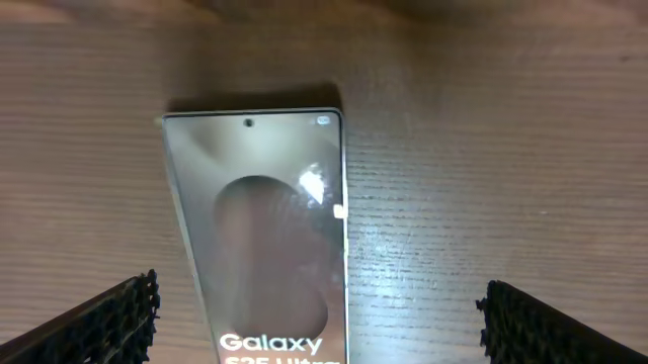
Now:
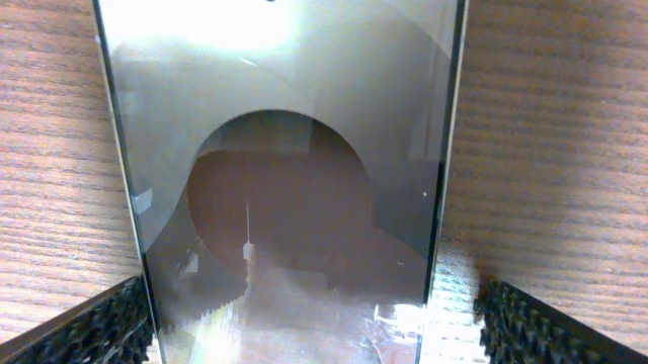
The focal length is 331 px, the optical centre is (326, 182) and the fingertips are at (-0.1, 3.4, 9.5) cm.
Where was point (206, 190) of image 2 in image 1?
[225, 213]
